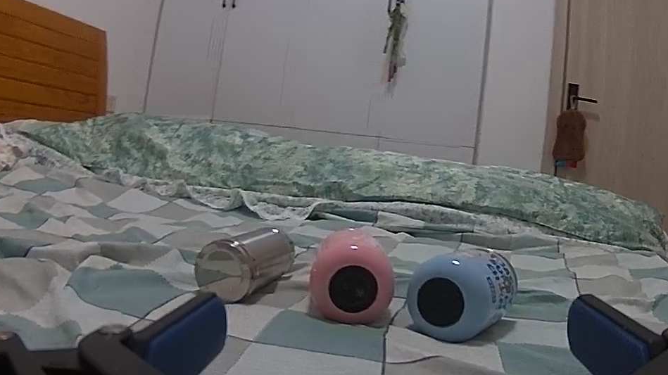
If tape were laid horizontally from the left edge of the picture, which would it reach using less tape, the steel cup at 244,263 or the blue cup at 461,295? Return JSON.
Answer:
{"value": "the steel cup"}
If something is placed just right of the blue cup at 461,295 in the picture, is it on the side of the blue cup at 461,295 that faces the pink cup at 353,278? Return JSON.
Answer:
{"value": "no"}
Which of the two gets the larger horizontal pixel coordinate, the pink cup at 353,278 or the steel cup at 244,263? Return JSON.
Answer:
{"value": "the pink cup"}
